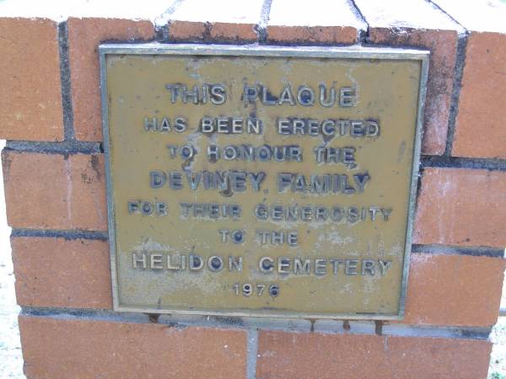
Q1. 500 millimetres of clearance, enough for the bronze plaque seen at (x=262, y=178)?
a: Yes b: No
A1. a: Yes

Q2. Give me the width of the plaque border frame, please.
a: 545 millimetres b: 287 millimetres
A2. b: 287 millimetres

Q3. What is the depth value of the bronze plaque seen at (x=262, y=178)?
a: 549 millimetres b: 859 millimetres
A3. b: 859 millimetres

